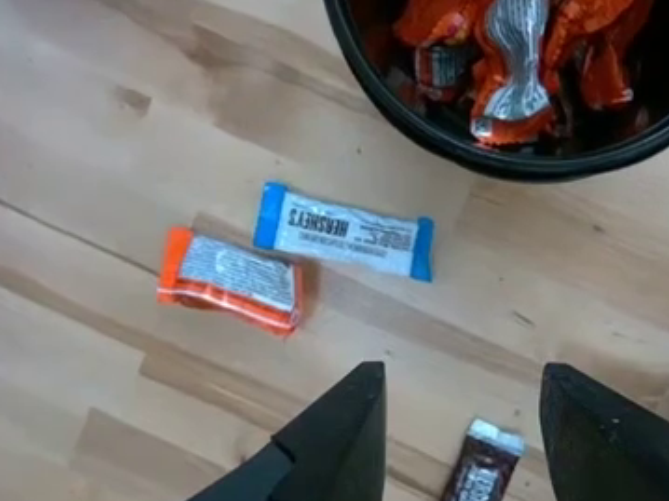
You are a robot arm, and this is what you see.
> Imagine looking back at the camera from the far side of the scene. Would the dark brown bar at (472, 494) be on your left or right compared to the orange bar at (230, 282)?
left
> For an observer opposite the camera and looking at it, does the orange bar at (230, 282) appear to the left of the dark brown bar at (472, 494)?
no
